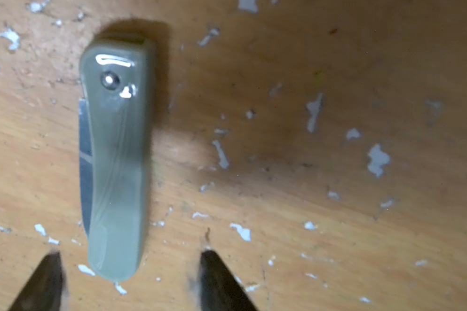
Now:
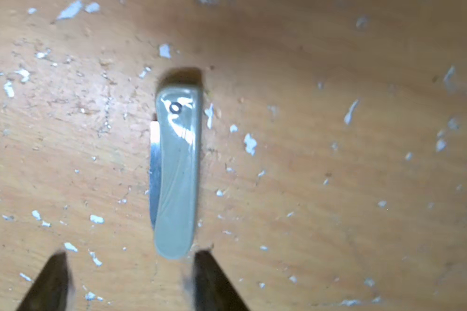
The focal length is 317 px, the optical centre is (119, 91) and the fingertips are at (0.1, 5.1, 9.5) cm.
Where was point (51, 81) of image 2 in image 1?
[54, 50]
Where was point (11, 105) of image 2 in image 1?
out of view
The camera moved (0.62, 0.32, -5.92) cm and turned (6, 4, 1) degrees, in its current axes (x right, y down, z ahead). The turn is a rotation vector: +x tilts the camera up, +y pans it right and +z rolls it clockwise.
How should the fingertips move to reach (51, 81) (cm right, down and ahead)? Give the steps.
Match in image 1: (54, 50)
Lens distortion: small
With the camera's turn undone = (54, 50) rotated by (-6, -4, -1) degrees = (31, 84)
Parallax in x = 31 - 51 = -20 px
Pixels from centre = 31 - 119 = -88 px
Depth = (focal length * move right - pixels from centre * move ahead) / parallax = (317 * 0.62 - (-88) * (-5.92)) / (-20) = (196.54 - 520.96) / (-20) = -324.42 / (-20) = 16.2 cm
Right of the camera = (x - centre x) * depth / focal length = (51 - 119) * 16.2 / 317 = -3.5 cm
Down from the camera = (y - centre y) * depth / focal length = (81 - 91) * 16.2 / 317 = -0.5 cm
From the fingertips = (right, down, depth) - fingertips = (-3.5, -0.5, 16.2) - (0.1, 5.1, 9.5) = (-3.6, -5.6, 6.7) cm
Between the fingers? no
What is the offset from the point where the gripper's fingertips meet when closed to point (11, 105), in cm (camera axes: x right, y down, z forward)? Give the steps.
Match in image 1: out of view, so can't triangulate
Depth: about 16.6 cm
Right of the camera = (x - centre x) * depth / focal length = (11 - 119) * 16.6 / 317 = -5.7 cm
Down from the camera = (y - centre y) * depth / focal length = (105 - 91) * 16.6 / 317 = 0.7 cm
From the fingertips = (right, down, depth) - fingertips = (-5.7, 0.7, 16.6) - (0.1, 5.1, 9.5) = (-5.8, -4.4, 7.1) cm
Between the fingers? no
